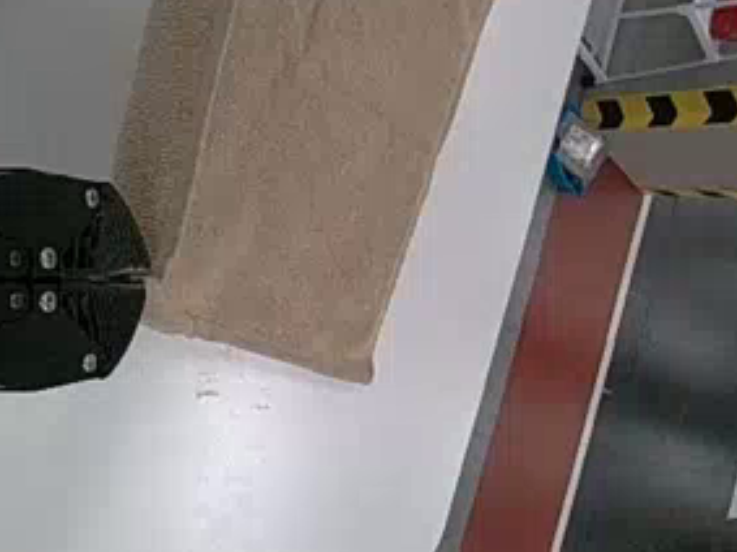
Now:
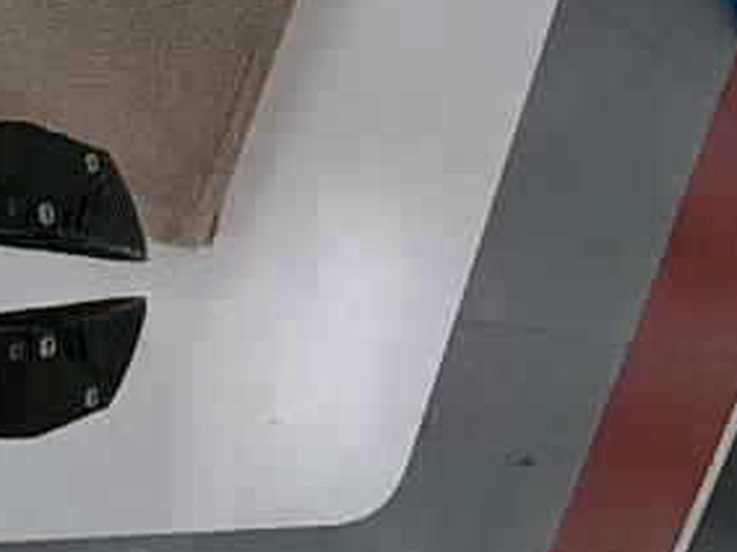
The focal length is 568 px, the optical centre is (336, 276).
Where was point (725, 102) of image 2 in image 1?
[549, 238]
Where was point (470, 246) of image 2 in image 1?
[480, 377]
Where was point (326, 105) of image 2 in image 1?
[425, 301]
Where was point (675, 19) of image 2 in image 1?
hidden
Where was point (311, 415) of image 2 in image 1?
[400, 491]
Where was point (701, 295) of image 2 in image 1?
[541, 389]
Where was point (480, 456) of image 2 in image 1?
hidden
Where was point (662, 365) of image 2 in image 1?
[515, 451]
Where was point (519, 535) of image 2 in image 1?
out of view
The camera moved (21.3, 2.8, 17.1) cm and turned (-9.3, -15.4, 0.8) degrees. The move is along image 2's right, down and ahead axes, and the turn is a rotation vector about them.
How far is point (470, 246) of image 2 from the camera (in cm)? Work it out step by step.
Match in image 1: (480, 377)
Lens distortion: small
With the camera's turn undone = (480, 377) rotated by (9.3, 15.4, -0.8) degrees = (656, 286)
Parallax in x = 656 - 470 = 186 px
Pixels from centre = 656 - 336 = 320 px
Depth = (focal length * move right - pixels from centre * move ahead) / parallax = (568 * 21.3 - 320 * 17.1) / 186 = (12098.4 - 5472) / 186 = 6626.4 / 186 = 35.6 cm
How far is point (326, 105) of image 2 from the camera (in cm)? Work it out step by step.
Match in image 1: (425, 301)
Lens distortion: small
With the camera's turn undone = (425, 301) rotated by (9.3, 15.4, -0.8) degrees = (594, 204)
Parallax in x = 594 - 326 = 268 px
Pixels from centre = 594 - 336 = 258 px
Depth = (focal length * move right - pixels from centre * move ahead) / parallax = (568 * 21.3 - 258 * 17.1) / 268 = (12098.4 - 4411.8) / 268 = 7686.6 / 268 = 28.7 cm
